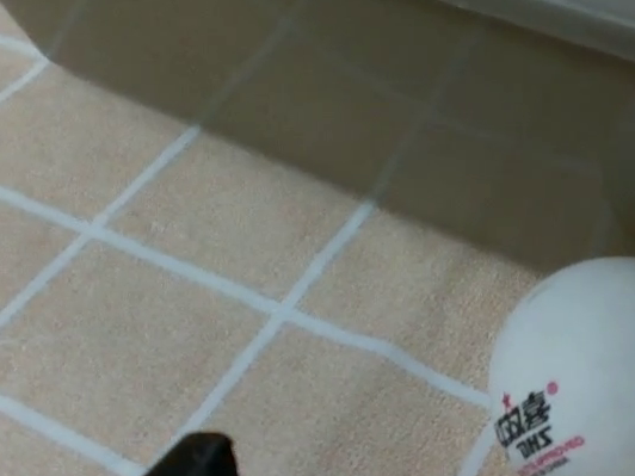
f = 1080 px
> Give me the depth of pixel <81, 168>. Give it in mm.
The camera is 244 millimeters from pixel <81, 168>.
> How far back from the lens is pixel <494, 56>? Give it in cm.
Roughly 14.6 centimeters from the viewpoint.
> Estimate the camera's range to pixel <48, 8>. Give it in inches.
I'd say 9.3 inches.
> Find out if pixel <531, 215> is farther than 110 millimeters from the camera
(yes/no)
yes
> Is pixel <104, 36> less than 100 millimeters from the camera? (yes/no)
no
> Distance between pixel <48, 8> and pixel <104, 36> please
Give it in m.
Close to 0.015 meters.
